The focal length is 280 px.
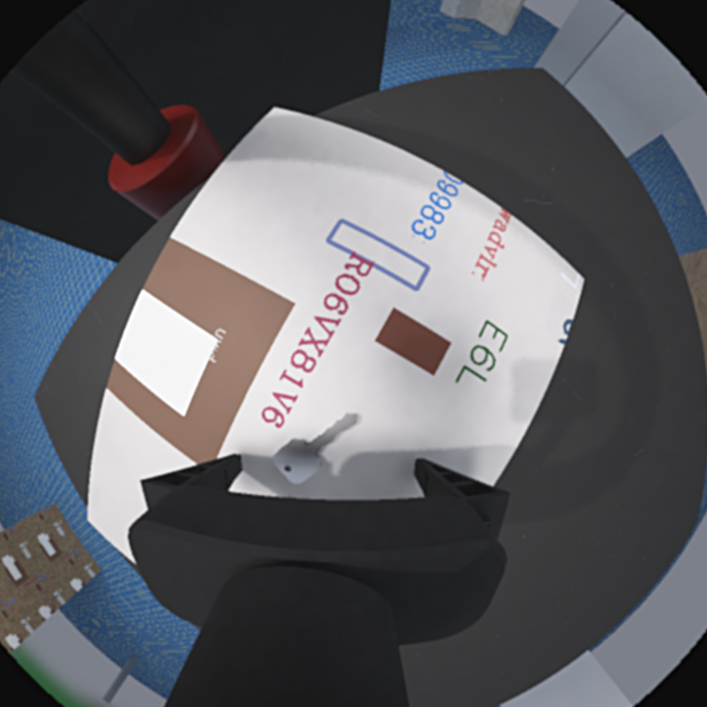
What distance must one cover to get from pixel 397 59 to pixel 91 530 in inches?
120.03

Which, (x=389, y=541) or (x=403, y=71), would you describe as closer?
(x=389, y=541)

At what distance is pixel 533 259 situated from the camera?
0.155m

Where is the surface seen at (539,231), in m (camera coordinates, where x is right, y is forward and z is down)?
(0.135, 0.157, -0.089)

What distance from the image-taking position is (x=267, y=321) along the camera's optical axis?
0.151 m

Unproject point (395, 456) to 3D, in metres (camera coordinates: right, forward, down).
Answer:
(0.024, 0.152, 0.060)

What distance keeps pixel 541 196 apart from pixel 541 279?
0.074 metres

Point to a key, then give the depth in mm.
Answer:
[307, 452], 147 mm

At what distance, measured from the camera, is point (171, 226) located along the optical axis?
0.151 meters

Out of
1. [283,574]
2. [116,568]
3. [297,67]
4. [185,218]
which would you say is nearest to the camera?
[283,574]

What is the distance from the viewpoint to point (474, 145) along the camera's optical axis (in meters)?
0.156

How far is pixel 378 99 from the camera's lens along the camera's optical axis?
15.4 cm

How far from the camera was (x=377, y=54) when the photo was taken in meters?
0.340

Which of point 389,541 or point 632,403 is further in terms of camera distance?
point 632,403

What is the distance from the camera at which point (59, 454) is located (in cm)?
14.7

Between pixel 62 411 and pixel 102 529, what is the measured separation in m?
0.118

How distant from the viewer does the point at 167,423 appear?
0.149 metres

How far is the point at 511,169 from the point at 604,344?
6.05 inches
